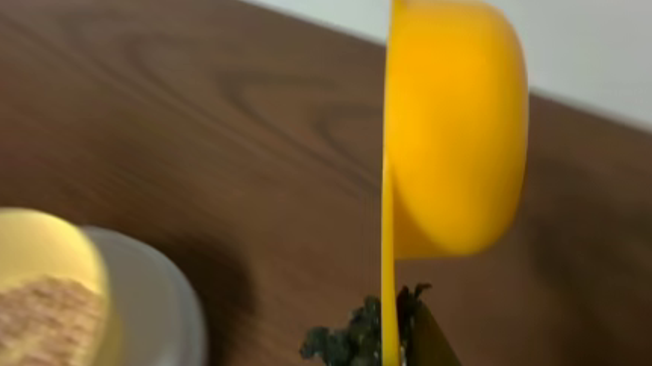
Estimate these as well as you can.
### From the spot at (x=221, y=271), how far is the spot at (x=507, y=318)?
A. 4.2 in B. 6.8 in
B. 6.8 in

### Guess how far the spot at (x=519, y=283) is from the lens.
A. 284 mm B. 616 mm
A. 284 mm

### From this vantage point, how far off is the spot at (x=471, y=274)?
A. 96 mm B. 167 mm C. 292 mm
C. 292 mm

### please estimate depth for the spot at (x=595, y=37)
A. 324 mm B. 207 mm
A. 324 mm

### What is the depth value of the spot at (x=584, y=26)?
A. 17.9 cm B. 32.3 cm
B. 32.3 cm

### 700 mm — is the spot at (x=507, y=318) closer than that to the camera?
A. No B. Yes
B. Yes

